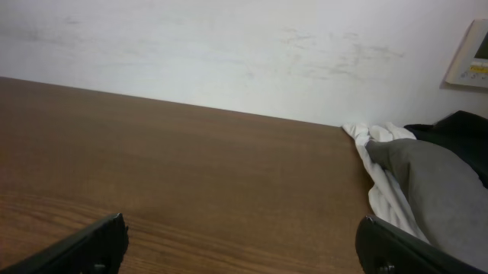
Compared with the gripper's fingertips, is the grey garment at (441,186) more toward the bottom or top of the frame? Top
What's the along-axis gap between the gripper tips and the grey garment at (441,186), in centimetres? Around 18.2cm
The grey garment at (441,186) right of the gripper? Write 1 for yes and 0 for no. 1
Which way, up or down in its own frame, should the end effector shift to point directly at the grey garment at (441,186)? Down
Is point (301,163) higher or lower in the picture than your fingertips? Higher
